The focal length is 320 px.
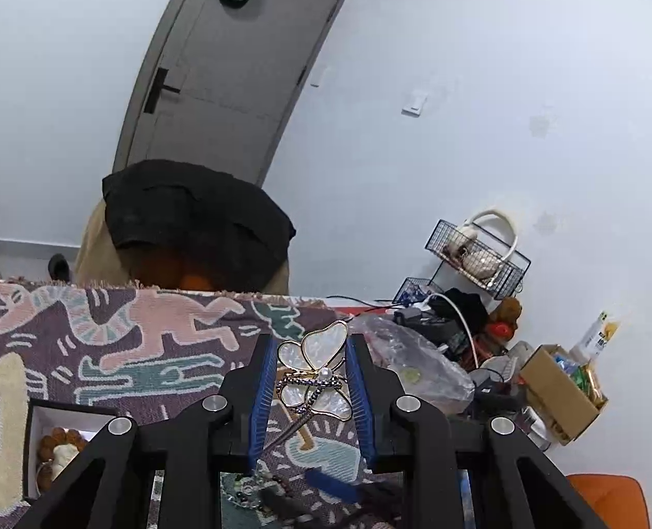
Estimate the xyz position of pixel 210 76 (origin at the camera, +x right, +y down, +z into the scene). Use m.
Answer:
(-0.577, -0.962, 1.334)

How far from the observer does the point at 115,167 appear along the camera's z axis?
1309mm

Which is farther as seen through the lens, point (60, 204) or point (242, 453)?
point (60, 204)

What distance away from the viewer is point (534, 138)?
0.739m

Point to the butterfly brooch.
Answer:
(315, 379)

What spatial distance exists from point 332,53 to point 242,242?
4.394 ft

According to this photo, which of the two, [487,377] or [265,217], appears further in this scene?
[265,217]

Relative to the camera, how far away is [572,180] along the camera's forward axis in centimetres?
66.0

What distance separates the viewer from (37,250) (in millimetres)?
1220

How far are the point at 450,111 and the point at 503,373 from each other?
0.859 meters

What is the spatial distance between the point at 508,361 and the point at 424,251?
491 millimetres

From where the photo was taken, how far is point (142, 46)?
1.047 meters

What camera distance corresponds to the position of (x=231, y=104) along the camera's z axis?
149.3cm

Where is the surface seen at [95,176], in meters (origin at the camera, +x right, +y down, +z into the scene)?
(-1.173, -0.451, 1.270)

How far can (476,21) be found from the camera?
0.835 meters

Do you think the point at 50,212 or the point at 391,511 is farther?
the point at 50,212

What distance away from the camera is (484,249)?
2.556 feet

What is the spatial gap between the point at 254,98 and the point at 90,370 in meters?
1.618
